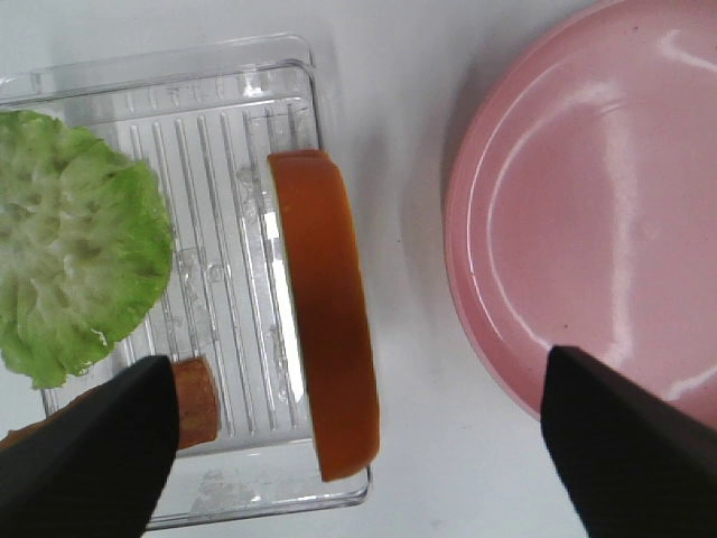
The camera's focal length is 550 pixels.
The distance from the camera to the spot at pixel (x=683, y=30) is 253 mm.
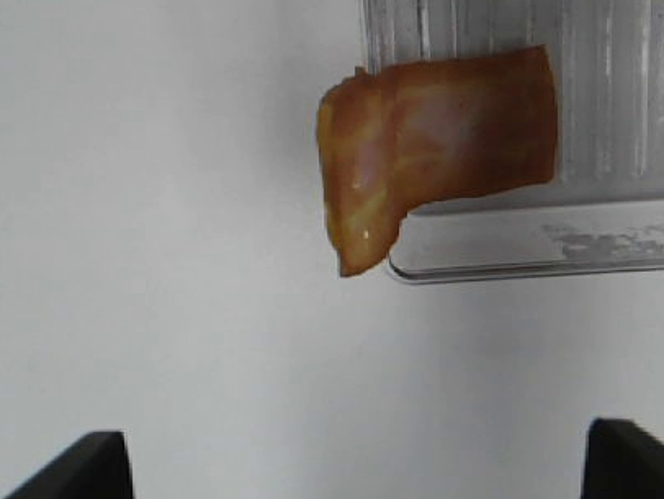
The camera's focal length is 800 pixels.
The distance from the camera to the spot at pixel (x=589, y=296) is 269 mm.
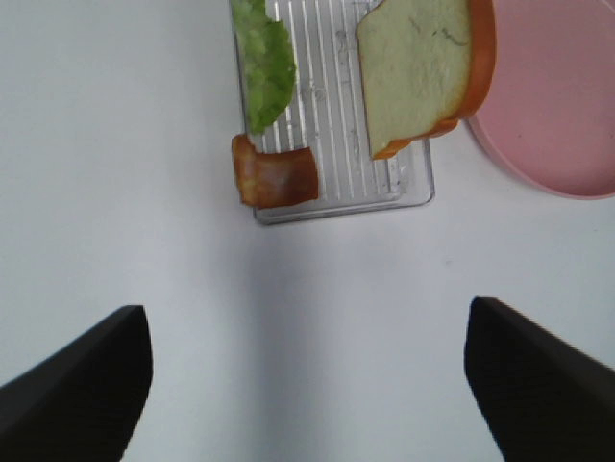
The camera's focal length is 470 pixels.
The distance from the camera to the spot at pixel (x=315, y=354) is 373 mm.
